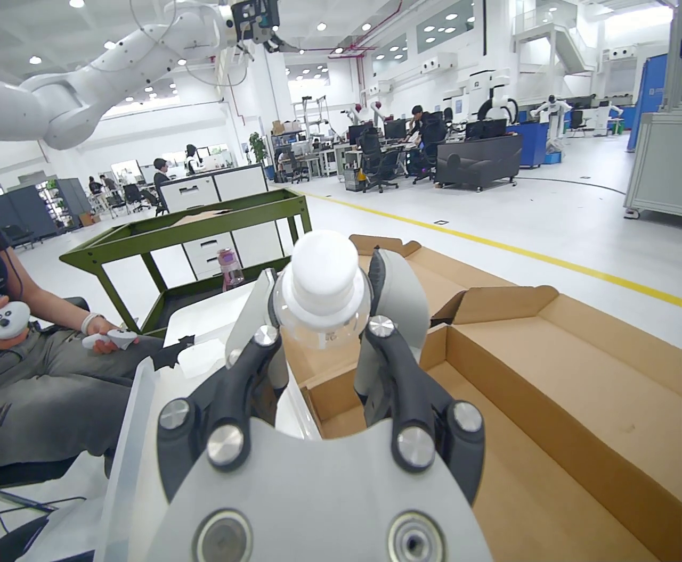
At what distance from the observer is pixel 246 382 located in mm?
73

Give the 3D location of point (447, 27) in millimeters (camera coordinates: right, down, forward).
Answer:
(2674, -5652, 5457)

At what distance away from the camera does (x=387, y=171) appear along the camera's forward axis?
14.678 feet

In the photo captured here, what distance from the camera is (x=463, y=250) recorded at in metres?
1.915

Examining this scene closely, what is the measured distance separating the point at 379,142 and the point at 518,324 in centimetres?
440.5

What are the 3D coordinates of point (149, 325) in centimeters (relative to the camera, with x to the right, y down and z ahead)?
(-67.1, 20.0, 92.2)

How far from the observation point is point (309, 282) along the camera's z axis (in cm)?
8.2

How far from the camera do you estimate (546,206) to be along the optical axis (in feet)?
8.279

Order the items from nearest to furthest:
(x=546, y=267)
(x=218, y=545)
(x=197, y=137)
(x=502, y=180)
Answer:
(x=218, y=545) < (x=546, y=267) < (x=502, y=180) < (x=197, y=137)

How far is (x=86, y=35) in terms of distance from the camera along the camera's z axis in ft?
12.486

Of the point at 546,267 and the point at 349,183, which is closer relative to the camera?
the point at 546,267

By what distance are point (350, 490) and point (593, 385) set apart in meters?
0.368

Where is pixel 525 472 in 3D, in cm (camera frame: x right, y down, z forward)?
(19.7, 20.4, 23.8)

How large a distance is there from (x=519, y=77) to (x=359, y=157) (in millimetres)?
4333

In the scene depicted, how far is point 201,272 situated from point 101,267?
144.1 centimetres

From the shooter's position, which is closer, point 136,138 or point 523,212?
point 523,212

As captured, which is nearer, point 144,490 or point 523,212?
point 144,490

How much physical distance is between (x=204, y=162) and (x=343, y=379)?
287.32 inches

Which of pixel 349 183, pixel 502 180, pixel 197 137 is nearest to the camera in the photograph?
pixel 502 180

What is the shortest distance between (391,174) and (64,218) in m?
6.662

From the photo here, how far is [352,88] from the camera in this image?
635.1 cm

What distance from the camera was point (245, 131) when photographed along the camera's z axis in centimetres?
638.9

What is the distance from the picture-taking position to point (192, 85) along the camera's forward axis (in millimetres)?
5906
